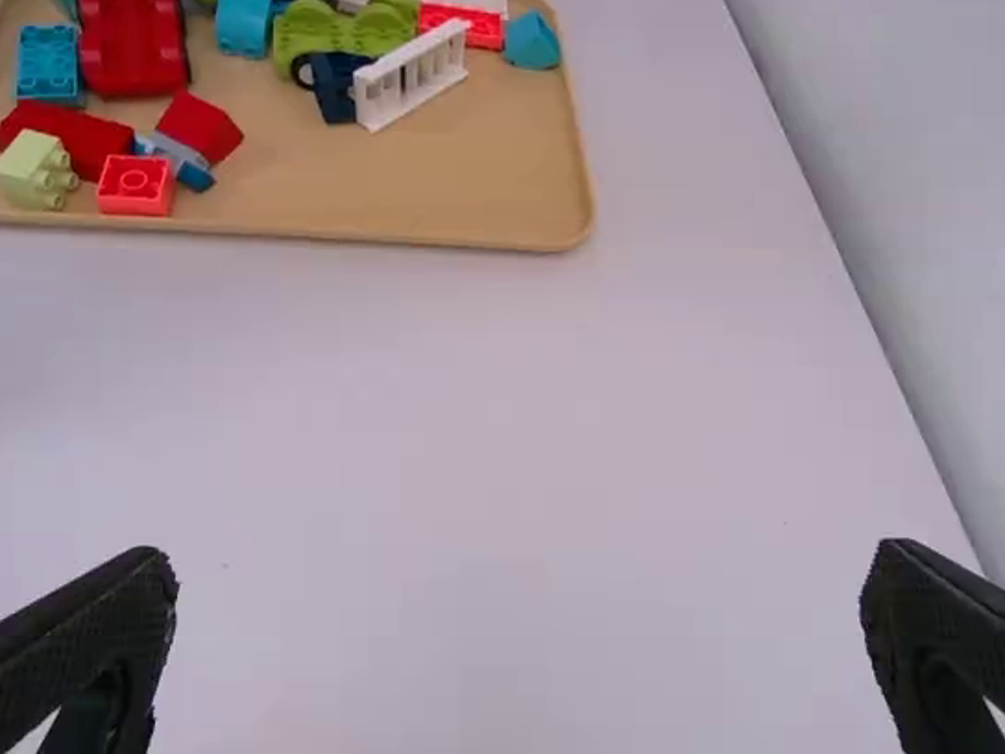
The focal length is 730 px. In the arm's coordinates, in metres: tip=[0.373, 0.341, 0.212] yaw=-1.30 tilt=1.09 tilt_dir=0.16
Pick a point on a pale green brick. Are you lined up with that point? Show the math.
Pale green brick: pixel (34, 174)
Spot straight below the gripper: (395, 753)
Offset right in the image ≈ -0.213 m
Offset up in the image ≈ 0.249 m
Image right, in the arm's axes = (cos(yaw), sin(yaw)) = (cos(-1.30), sin(-1.30)) = (0.267, -0.964)
Image up, in the arm's axes = (-sin(yaw), cos(yaw)) = (0.964, 0.267)
Move = offset right * image right + offset up * image up = -0.213 * (0.267, -0.964) + 0.249 * (0.964, 0.267) = (0.183, 0.272) m
Target = tip + move = (0.373, 0.341) + (0.183, 0.272) = (0.556, 0.613) m
Length of the move = sqrt(0.183^2 + 0.272^2) = 0.328 m
Lined up (within 0.02 m)? 0.328 >= 0.02, so no
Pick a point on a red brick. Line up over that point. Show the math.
Red brick: pixel (135, 185)
Spot straight below the gripper: (395, 753)
Offset right in the image ≈ -0.171 m
Offset up in the image ≈ 0.263 m
Image right, in the arm's axes = (cos(yaw), sin(yaw)) = (cos(-1.30), sin(-1.30)) = (0.267, -0.964)
Image up, in the arm's axes = (-sin(yaw), cos(yaw)) = (0.964, 0.267)
Move = offset right * image right + offset up * image up = -0.171 * (0.267, -0.964) + 0.263 * (0.964, 0.267) = (0.208, 0.235) m
Target = tip + move = (0.373, 0.341) + (0.208, 0.235) = (0.581, 0.576) m
Length of the move = sqrt(0.208^2 + 0.235^2) = 0.314 m
Lined up before the move (within 0.02 m)? 0.314 >= 0.02, so no
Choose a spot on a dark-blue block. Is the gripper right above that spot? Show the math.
Dark-blue block: pixel (333, 89)
Spot straight below the gripper: (395, 753)
Offset right in the image ≈ -0.077 m
Offset up in the image ≈ 0.351 m
Image right, in the arm's axes = (cos(yaw), sin(yaw)) = (cos(-1.30), sin(-1.30)) = (0.267, -0.964)
Image up, in the arm's axes = (-sin(yaw), cos(yaw)) = (0.964, 0.267)
Move = offset right * image right + offset up * image up = -0.077 * (0.267, -0.964) + 0.351 * (0.964, 0.267) = (0.318, 0.168) m
Target = tip + move = (0.373, 0.341) + (0.318, 0.168) = (0.691, 0.509) m
Length of the move = sqrt(0.318^2 + 0.168^2) = 0.360 m
Lined up (within 0.02 m)? 0.360 >= 0.02, so no
